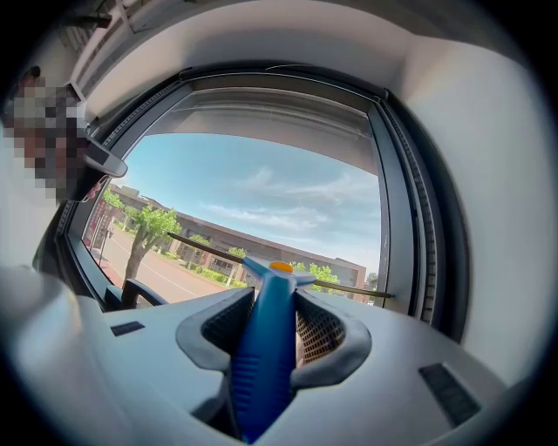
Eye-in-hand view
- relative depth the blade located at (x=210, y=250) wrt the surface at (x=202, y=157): -0.272 m.
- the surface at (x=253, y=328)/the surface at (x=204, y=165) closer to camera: The surface at (x=253, y=328).
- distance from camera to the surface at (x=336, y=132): 0.406 m.
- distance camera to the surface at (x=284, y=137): 0.415 m.
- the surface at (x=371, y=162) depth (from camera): 0.363 m.
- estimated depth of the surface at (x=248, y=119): 0.448 m.
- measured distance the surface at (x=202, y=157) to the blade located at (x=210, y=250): 0.442 m.
